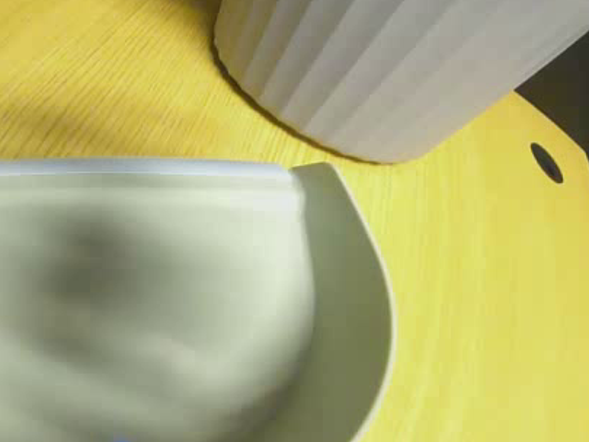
viewer distance to the dustpan near (83, 320) (millimeters): 147
distance camera to the counter near (469, 362) (millimeters): 264
dist the counter near (469, 362) to point (445, 356) (millimeters): 22
viewer distance to point (179, 294) (millimeters): 165
lens-to-point (12, 436) distance (millimeters): 117
point (215, 250) depth from viewpoint (millimeters): 176
point (9, 133) observed depth (millimeters): 204
viewer distance to point (445, 356) (millimeters): 256
